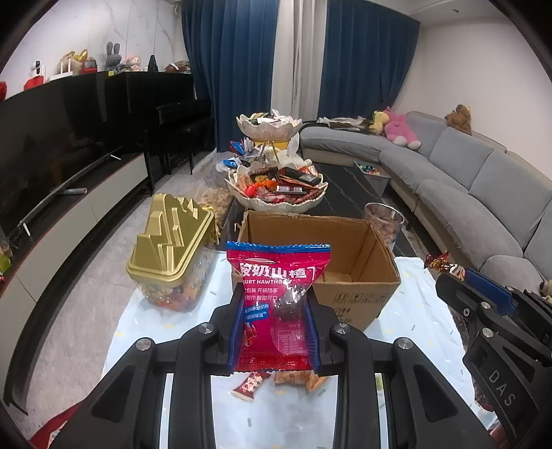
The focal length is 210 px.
- Give the 3D distance separating the spot at pixel (140, 194) and the spot at pixel (252, 380). Give it in meters. Digits only.
= 1.72
- Not the pixel distance, the real one: how far is the spot at pixel (253, 56) from the spot at pixel (310, 127) (meters)? Digits only.
= 1.15
- Who's closer to the camera, the spot at pixel (253, 56) or the spot at pixel (320, 191)?
= spot at pixel (320, 191)
- The spot at pixel (252, 380) or the spot at pixel (205, 110): which one is nearer the camera?
= spot at pixel (252, 380)
- depth of the spot at pixel (140, 194)
Give it in meters. Digits only.
= 1.49
- How far is the spot at pixel (310, 127) from where the picture was taken (meters)? Digits only.
= 1.90
